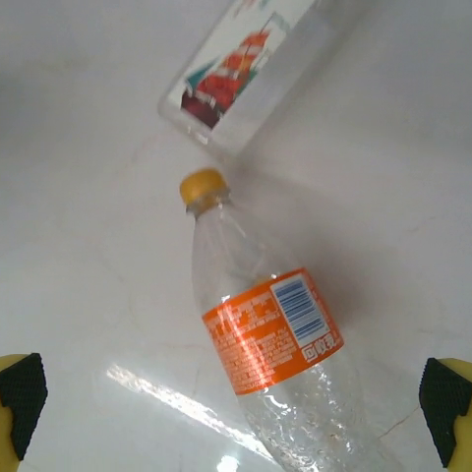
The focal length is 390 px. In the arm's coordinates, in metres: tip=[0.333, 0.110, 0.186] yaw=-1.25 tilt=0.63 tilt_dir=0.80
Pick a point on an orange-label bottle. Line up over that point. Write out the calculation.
Orange-label bottle: at (273, 334)
Spot straight below the gripper: (301, 318)
Error right in the image ~ -0.013 m
Error up in the image ~ -0.008 m
Image right, in the arm's axes = (cos(yaw), sin(yaw)) = (cos(-1.25), sin(-1.25)) = (0.315, -0.949)
Image up, in the arm's axes = (-sin(yaw), cos(yaw)) = (0.949, 0.315)
Move = error right * image right + error up * image up = -0.013 * (0.315, -0.949) + (-0.008) * (0.949, 0.315) = (-0.012, 0.010) m
New position = tip + move = (0.333, 0.110) + (-0.012, 0.010) = (0.321, 0.120) m
Length of the move = sqrt((-0.012)**2 + 0.010**2) = 0.016 m
Lined up before the move (within 0.02 m)? 0.016 < 0.02, so yes
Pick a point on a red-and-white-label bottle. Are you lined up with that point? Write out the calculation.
Red-and-white-label bottle: at (235, 79)
Spot straight below the gripper: (301, 318)
Error right in the image ~ -0.035 m
Error up in the image ~ 0.133 m
Image right, in the arm's axes = (cos(yaw), sin(yaw)) = (cos(-1.25), sin(-1.25)) = (0.315, -0.949)
Image up, in the arm's axes = (-sin(yaw), cos(yaw)) = (0.949, 0.315)
Move = error right * image right + error up * image up = -0.035 * (0.315, -0.949) + 0.133 * (0.949, 0.315) = (0.115, 0.075) m
New position = tip + move = (0.333, 0.110) + (0.115, 0.075) = (0.448, 0.185) m
Length of the move = sqrt(0.115**2 + 0.075**2) = 0.137 m
Lined up (within 0.02 m)? 0.137 >= 0.02, so no
